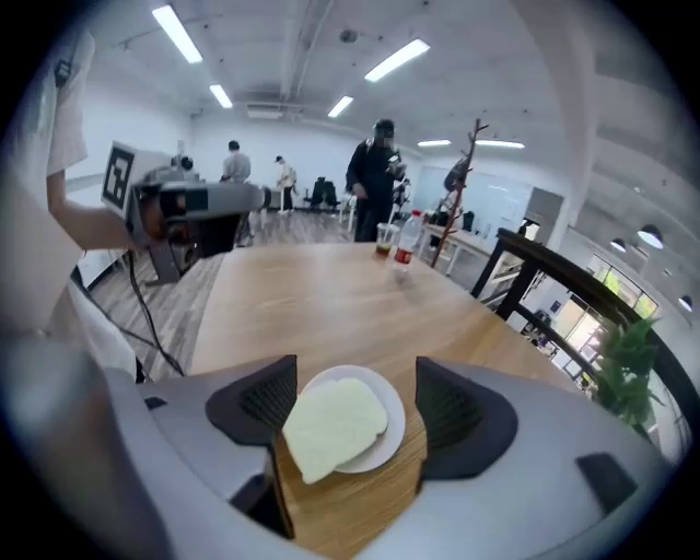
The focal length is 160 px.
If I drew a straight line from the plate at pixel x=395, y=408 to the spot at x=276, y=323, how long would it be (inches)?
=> 10.7 in
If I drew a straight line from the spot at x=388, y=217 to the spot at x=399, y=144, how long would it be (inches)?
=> 190.5 in
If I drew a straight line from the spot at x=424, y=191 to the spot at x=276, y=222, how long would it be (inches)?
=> 191.6 in
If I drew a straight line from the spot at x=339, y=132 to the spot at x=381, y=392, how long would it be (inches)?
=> 238.3 in
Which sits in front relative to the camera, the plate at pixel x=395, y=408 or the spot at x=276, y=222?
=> the plate at pixel x=395, y=408
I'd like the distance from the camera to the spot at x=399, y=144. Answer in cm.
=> 456.5 cm
